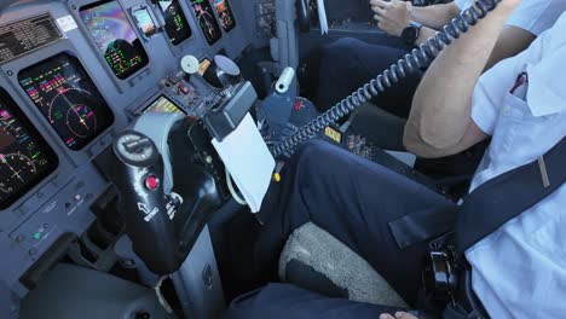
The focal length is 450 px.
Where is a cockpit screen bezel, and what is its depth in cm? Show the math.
Position in the image: (75, 88)
Edge pixels: (36, 62), (98, 135)
Apparent span = sqrt((98 - 36)^2 + (135 - 62)^2) = 96 px
Actual span: about 20.5 cm
Distance from the camera = focal length * actual span / apparent span = 450 * 20.5 / 96 = 96.1 cm
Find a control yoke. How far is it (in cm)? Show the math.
Position in the image: (160, 196)
Edge pixels: (156, 114), (171, 272)
Apparent span = sqrt((171 - 156)^2 + (272 - 114)^2) = 159 px
Actual span: about 22.9 cm
Distance from the camera = focal length * actual span / apparent span = 450 * 22.9 / 159 = 64.8 cm
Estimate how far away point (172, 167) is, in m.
0.689
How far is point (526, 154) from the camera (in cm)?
76.8
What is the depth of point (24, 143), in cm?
83.2
